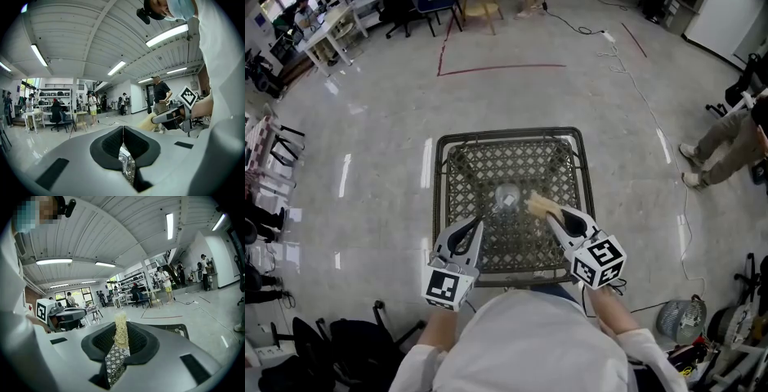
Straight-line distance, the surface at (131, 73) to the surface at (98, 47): 8.4 ft.
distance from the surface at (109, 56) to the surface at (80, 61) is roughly 4.0 ft
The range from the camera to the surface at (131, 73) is 11.9 ft.
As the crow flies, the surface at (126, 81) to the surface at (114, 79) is 3.3 ft.
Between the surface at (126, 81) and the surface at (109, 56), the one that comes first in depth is the surface at (109, 56).
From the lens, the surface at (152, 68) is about 10.2 ft away.
